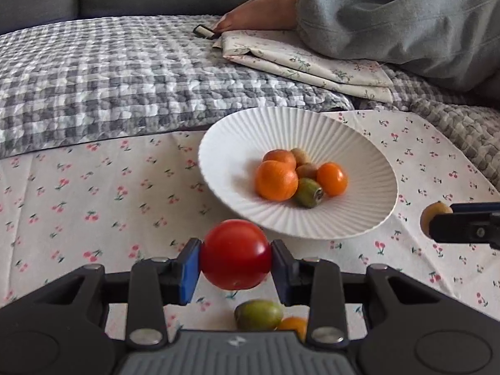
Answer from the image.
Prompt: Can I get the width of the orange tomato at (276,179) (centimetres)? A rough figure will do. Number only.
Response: 4

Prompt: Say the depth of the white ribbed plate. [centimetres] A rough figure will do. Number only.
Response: 35

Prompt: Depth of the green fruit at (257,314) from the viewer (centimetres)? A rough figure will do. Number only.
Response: 21

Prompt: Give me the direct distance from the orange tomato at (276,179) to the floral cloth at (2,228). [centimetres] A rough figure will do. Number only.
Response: 30

